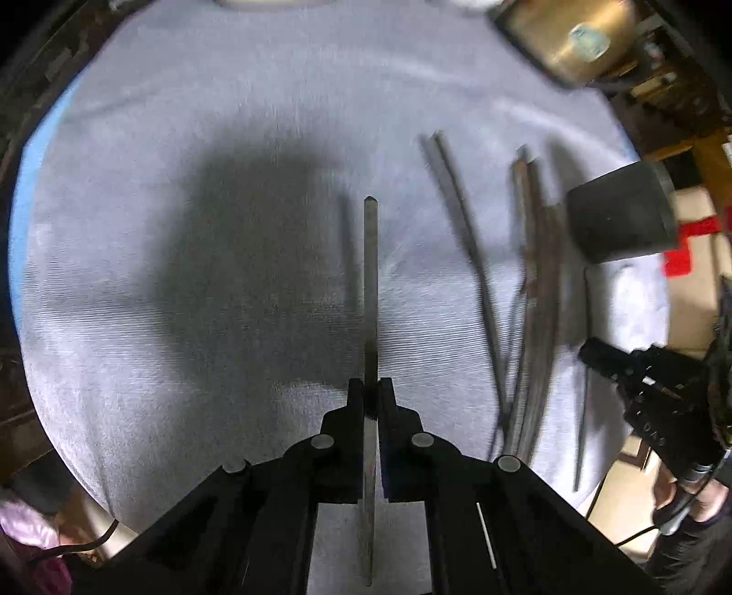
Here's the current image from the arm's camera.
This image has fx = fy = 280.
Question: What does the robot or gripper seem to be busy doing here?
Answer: It seems to be picking up or moving thin sticks on a cloth-covered table, perhaps to sort them or put them in a cup.

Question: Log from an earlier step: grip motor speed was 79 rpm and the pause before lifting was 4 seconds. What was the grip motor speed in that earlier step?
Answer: The grip motor speed was 79 rpm.

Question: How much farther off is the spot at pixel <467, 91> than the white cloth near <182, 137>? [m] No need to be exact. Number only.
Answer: 0.04

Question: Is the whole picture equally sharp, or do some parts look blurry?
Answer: It isn't equally sharp, as the background toward the edges looks blurry.

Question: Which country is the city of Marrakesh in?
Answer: Morocco

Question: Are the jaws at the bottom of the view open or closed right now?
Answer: They are closed.

